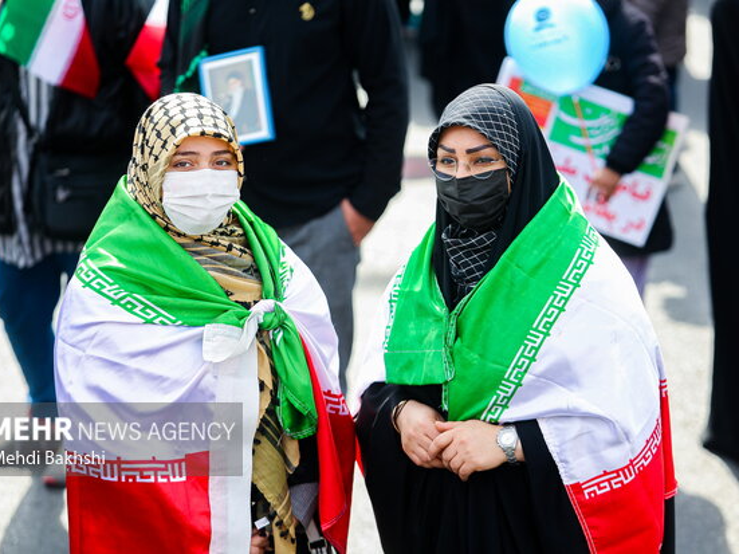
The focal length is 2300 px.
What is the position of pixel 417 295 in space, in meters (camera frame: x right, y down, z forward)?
(0.12, 0.05, 5.74)

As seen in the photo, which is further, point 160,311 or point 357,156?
point 357,156

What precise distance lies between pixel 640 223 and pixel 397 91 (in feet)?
3.89

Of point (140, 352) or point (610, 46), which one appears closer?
point (140, 352)

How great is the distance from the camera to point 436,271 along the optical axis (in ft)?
19.1

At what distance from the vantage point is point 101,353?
5.49 meters

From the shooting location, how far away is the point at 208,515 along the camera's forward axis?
5.55m

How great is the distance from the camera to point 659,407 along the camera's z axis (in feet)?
18.2

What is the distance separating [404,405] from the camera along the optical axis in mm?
5743

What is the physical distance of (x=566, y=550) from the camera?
5.46 m

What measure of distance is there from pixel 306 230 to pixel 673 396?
2495 millimetres

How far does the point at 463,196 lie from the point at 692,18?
1913cm

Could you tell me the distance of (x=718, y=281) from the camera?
340 inches

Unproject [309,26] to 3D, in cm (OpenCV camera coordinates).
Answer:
(-20, -83, 761)

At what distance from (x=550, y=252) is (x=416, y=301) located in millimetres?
480

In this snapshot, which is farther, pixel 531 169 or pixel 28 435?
pixel 28 435

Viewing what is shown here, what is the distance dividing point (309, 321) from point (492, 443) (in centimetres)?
76

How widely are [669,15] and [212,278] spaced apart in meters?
7.56

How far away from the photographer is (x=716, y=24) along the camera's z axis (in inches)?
323

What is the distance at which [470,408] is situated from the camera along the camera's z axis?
5.52m

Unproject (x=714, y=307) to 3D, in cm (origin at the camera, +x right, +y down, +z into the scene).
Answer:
(130, 12, 868)
